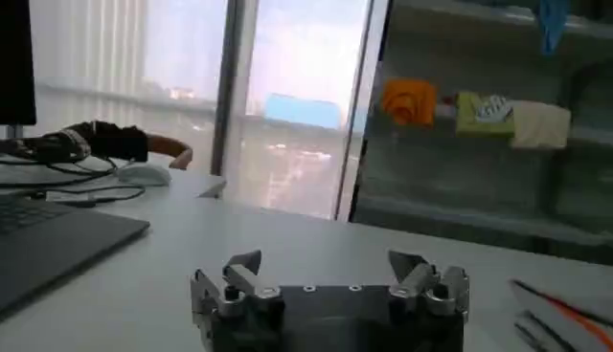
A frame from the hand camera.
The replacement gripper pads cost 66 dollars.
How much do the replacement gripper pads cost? They cost 66 dollars.
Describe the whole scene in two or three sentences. A two-fingered gripper reaches in from the bottom over a light-coloured desk, with part of a laptop, some cables and a mouse on the left and tools with red and black handles on the right. Behind the desk, bright windows look outside, and colourful cloths hang from the shelves beside them.
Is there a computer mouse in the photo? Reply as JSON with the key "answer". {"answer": "yes"}
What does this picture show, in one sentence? A robot gripper is held over a pale desk in a room with tall windows and shelves with cloths hanging from them.
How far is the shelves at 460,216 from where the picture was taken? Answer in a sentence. The distance between the lens and the shelves at 460,216 is 1.1 m.
